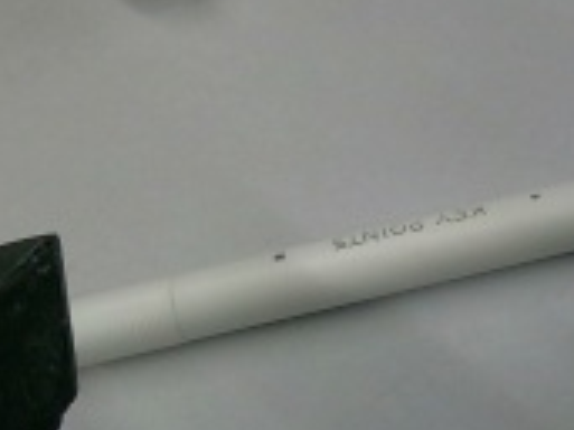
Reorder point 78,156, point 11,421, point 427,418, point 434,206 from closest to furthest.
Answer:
point 11,421 < point 427,418 < point 434,206 < point 78,156

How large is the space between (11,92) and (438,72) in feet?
0.330

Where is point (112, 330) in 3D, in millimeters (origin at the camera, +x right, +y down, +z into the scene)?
(-32, 21, 138)

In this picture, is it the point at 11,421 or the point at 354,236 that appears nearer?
the point at 11,421

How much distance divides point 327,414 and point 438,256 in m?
0.035

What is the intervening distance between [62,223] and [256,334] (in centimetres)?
5.0

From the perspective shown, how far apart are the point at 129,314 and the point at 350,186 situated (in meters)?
0.050

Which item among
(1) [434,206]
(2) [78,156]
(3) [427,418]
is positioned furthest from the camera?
(2) [78,156]

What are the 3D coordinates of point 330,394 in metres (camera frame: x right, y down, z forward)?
(0.008, 0.032, 0.130)

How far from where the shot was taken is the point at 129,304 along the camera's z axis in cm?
13.8

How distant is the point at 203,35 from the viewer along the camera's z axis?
0.586ft

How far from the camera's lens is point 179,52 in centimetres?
17.7

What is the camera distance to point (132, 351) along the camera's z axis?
0.455 ft

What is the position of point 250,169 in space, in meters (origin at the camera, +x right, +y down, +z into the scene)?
(-0.007, -0.010, 0.157)

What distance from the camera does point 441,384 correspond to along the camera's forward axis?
0.127 m

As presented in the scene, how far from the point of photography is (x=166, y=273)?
148mm

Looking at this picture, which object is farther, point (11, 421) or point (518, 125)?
point (518, 125)

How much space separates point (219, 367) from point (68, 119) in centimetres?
7.2

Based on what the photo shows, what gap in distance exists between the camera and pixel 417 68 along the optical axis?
163 mm

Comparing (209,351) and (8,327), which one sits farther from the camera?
(209,351)

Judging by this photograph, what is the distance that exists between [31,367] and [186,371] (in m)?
0.055

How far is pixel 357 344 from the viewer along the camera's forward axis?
0.134m

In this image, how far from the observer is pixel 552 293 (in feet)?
0.431
